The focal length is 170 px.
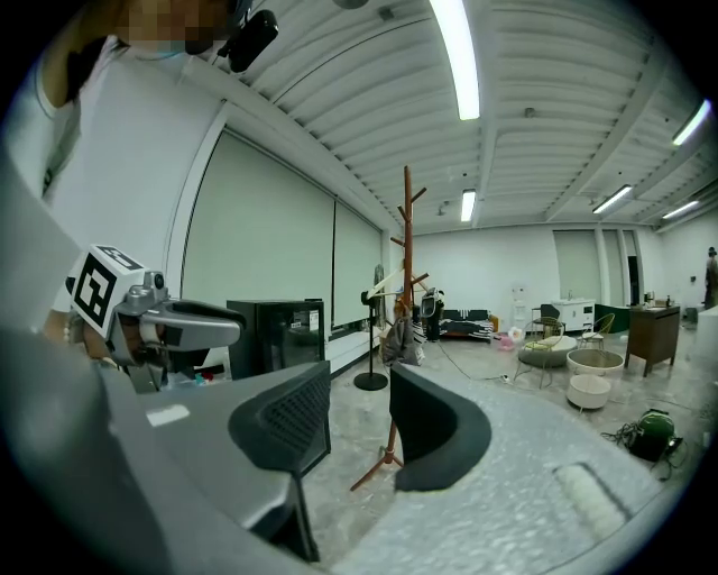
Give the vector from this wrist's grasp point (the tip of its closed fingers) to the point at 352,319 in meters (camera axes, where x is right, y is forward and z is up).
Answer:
(-0.106, 2.587, -0.559)

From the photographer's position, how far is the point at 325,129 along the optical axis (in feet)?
4.943

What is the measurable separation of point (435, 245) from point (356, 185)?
106.31 inches

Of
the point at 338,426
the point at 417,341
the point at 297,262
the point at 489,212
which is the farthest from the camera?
the point at 489,212

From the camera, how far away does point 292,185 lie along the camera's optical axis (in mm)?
1747

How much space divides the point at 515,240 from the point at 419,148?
10.743 ft

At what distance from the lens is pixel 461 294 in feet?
12.217

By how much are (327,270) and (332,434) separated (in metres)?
1.791

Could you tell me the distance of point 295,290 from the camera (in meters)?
1.782

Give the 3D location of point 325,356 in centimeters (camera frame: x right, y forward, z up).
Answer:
(-38.1, 179.4, -84.3)

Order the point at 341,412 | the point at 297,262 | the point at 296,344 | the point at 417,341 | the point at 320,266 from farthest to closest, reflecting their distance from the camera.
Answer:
the point at 320,266, the point at 297,262, the point at 341,412, the point at 296,344, the point at 417,341

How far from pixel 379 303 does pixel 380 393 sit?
98.6 cm

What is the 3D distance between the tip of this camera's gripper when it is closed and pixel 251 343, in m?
0.684

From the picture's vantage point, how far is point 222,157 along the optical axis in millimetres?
1039

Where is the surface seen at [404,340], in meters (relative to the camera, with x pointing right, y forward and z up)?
(0.175, 0.632, -0.232)

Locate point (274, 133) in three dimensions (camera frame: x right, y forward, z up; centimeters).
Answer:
(-83.3, 123.1, 144.7)

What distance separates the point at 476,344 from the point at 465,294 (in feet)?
4.012

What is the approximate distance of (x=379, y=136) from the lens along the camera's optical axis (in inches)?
63.07

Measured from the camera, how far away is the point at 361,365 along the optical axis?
91.37 inches

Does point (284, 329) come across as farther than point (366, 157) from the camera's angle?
No

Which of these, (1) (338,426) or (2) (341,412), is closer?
(1) (338,426)

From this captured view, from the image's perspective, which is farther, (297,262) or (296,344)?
(297,262)

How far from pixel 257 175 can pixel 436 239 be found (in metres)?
4.095

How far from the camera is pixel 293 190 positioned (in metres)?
1.766

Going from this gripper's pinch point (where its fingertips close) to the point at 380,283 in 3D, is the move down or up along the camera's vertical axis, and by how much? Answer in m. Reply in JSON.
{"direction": "up", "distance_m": 0.046}

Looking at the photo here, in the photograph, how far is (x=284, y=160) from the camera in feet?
5.184

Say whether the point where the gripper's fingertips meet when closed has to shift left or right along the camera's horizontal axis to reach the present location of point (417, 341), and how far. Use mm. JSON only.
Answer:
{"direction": "right", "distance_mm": 243}
